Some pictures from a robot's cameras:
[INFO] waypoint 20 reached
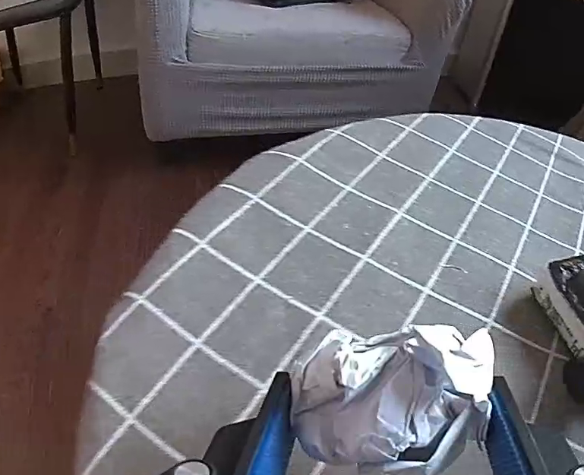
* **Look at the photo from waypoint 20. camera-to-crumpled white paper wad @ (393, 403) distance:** 9.2 centimeters
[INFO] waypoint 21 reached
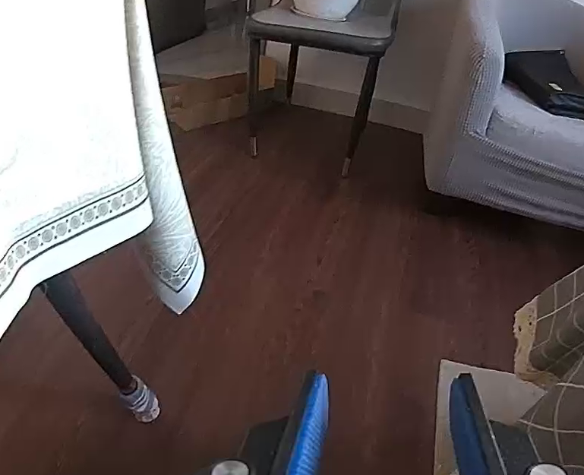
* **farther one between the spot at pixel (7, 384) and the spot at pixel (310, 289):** the spot at pixel (310, 289)
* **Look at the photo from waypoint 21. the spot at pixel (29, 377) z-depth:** 77.0 centimeters
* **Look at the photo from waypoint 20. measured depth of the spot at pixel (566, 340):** 17.6 centimeters
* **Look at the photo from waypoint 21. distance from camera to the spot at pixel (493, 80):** 94.5 centimeters
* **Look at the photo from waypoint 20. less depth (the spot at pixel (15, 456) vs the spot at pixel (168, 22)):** the spot at pixel (15, 456)
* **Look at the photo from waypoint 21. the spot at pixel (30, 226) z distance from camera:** 33.1 centimeters
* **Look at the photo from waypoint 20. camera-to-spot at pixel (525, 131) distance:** 32.5 centimeters
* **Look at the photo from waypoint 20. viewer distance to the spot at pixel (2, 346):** 73.6 centimeters
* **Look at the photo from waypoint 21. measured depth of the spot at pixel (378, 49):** 116.1 centimeters
